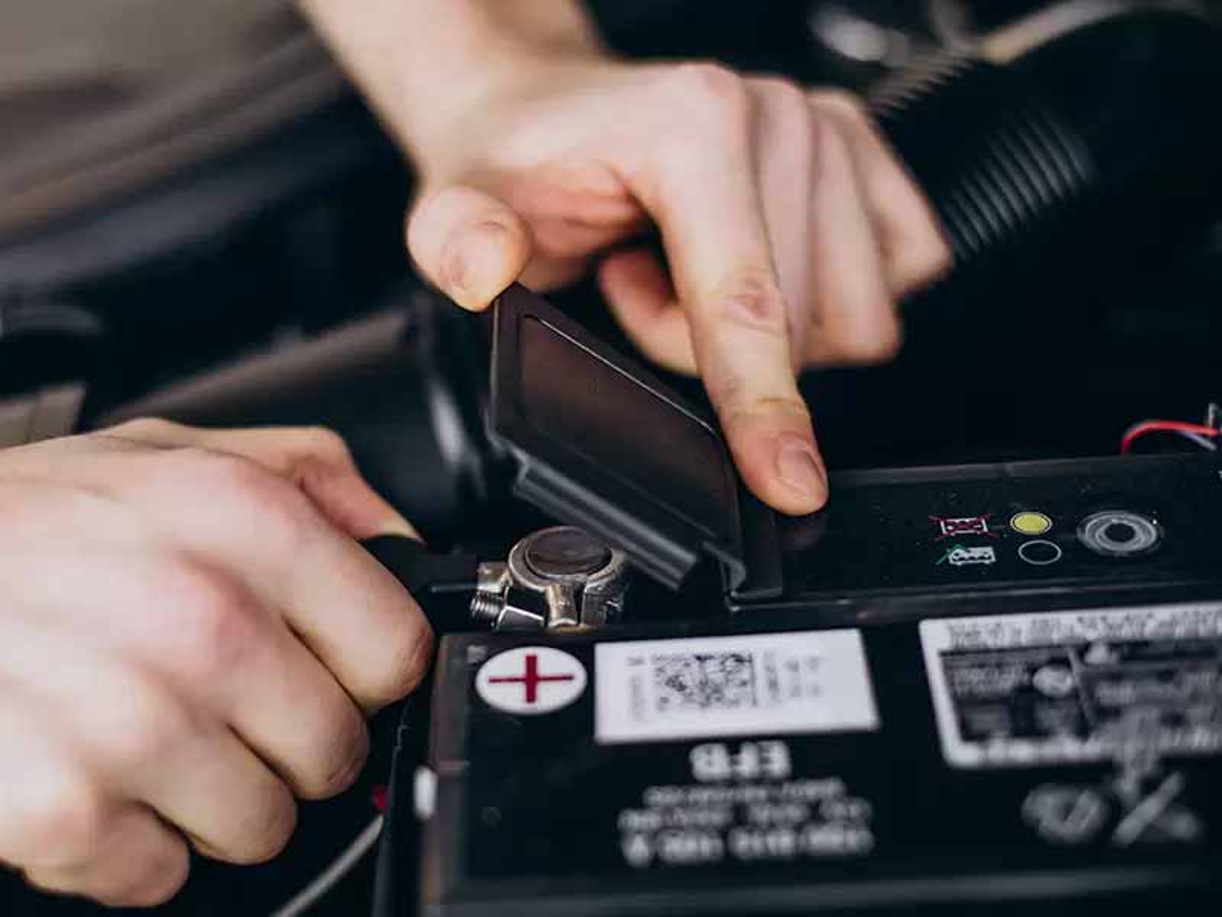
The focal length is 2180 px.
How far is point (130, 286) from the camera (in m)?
0.693
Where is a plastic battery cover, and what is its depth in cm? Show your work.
Position in the image: (620, 453)
Opposite edges: (495, 333), (776, 593)
Span in the image = √((776 − 495)² + (593 − 333)²) = 383 px
Real span ≈ 8.2 cm
Depth = focal length × real span ÷ span in the image = 2180 × 8.2 ÷ 383 = 46.7 cm
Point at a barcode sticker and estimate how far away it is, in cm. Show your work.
Position in the image: (732, 685)
Opposite edges: (594, 691), (869, 682)
Span in the image = √((869 − 594)² + (691 − 682)²) = 275 px
Real span ≈ 5.7 cm
Depth = focal length × real span ÷ span in the image = 2180 × 5.7 ÷ 275 = 45.2 cm
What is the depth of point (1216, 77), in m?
0.634
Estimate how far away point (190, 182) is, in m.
0.695
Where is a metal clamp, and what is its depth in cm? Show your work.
Position in the image: (552, 584)
Opposite edges: (472, 598), (627, 570)
Span in the image = √((627 − 472)² + (598 − 570)²) = 158 px
Real span ≈ 3.5 cm
Depth = focal length × real span ÷ span in the image = 2180 × 3.5 ÷ 158 = 48.3 cm
